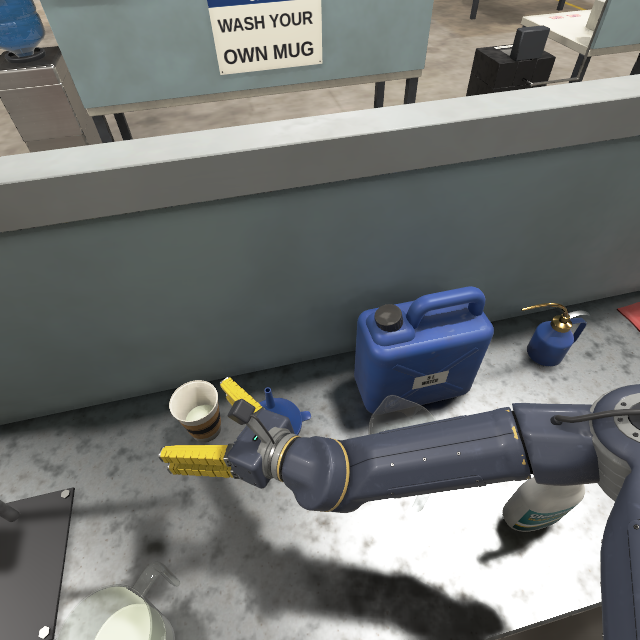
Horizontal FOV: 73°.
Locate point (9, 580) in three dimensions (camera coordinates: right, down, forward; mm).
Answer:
(-512, 430, 713)

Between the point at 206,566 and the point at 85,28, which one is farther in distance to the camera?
the point at 85,28

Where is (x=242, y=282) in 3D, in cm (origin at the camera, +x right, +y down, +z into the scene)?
(-14.1, -6.8, 78.8)

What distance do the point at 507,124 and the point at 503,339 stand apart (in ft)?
1.746

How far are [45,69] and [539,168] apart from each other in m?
2.382

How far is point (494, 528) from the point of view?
75.3 centimetres

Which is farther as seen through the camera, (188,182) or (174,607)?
(174,607)

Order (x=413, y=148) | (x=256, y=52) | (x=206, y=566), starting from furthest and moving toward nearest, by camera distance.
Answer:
1. (x=256, y=52)
2. (x=206, y=566)
3. (x=413, y=148)

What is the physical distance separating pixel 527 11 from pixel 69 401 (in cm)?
770.2

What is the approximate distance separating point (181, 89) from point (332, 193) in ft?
5.807

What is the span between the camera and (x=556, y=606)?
0.675 metres

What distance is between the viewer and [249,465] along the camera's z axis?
55.8cm

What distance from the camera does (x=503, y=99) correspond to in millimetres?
683

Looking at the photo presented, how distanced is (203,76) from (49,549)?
2.025m

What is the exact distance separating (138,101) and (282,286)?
1765 millimetres

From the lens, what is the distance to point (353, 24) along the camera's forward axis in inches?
80.28

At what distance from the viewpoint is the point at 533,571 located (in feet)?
2.322

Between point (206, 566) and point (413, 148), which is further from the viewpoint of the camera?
point (206, 566)

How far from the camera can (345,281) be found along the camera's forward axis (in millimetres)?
849

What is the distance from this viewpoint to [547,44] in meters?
5.118

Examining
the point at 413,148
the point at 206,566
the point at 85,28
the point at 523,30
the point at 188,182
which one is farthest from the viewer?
the point at 523,30

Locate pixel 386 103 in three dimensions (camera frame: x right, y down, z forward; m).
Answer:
(0.629, -2.047, 4.087)

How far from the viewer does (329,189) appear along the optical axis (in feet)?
2.269
